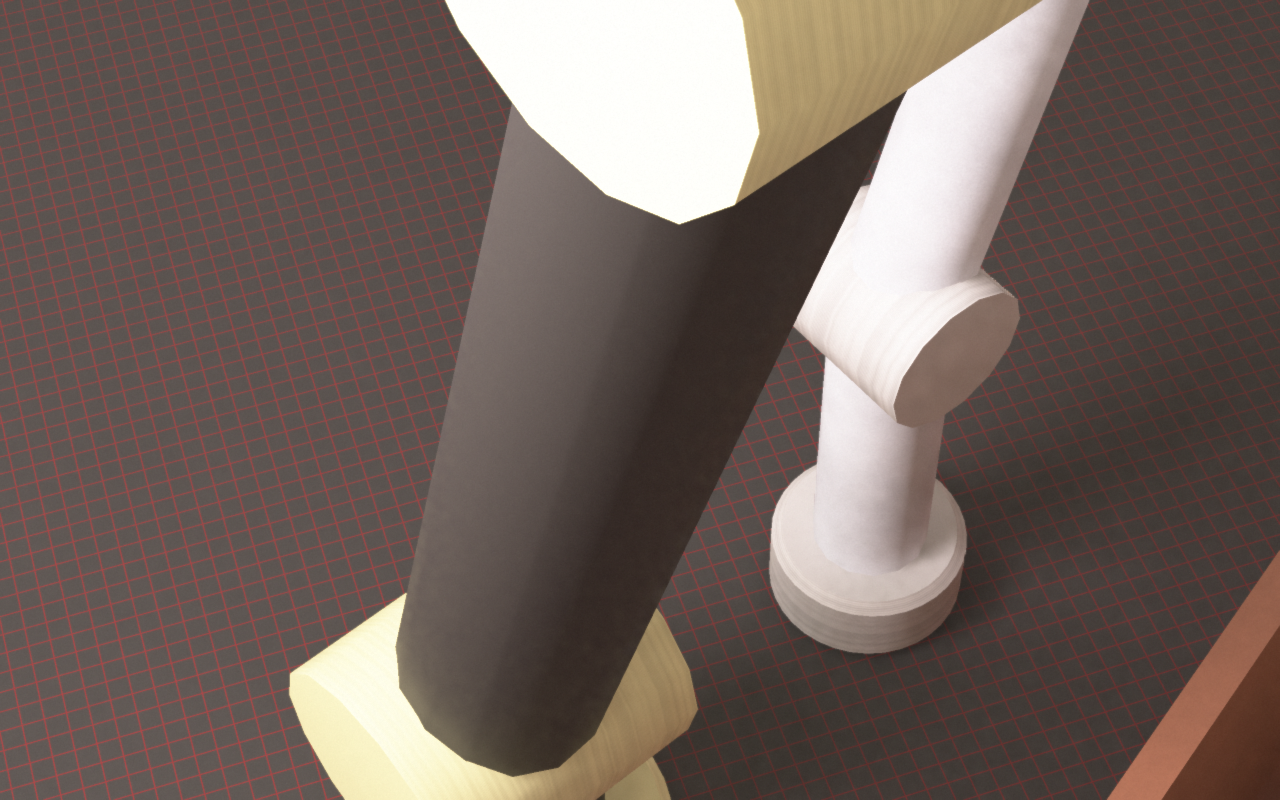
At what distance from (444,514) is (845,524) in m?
0.32

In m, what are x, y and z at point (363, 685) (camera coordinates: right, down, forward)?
(-0.084, 0.087, 0.751)

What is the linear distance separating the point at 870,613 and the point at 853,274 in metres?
0.17

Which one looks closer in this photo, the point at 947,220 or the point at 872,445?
the point at 947,220

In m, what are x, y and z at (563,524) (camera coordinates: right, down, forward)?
(-0.018, 0.029, 0.571)

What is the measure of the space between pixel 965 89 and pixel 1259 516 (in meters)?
0.31

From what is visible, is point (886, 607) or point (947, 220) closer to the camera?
point (947, 220)

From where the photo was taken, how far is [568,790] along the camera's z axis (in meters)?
0.77

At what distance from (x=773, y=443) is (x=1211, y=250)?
0.22m

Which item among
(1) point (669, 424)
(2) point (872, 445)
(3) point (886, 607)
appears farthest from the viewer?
(3) point (886, 607)

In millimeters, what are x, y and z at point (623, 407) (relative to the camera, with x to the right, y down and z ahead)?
(-3, 2, 511)

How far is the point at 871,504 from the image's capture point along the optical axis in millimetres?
892

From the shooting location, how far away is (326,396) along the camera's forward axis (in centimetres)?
102.6

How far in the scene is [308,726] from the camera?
2.634 ft

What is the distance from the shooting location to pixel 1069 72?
1.13 m

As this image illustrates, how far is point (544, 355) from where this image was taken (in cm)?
50.6

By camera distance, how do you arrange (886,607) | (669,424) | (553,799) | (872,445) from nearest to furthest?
(669,424) < (553,799) < (872,445) < (886,607)

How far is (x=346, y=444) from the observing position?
101.1 cm

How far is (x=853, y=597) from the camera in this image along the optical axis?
923mm

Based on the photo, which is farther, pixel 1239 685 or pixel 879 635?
pixel 879 635

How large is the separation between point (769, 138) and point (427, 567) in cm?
32.0

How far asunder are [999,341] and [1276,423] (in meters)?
0.23

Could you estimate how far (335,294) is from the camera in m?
1.06
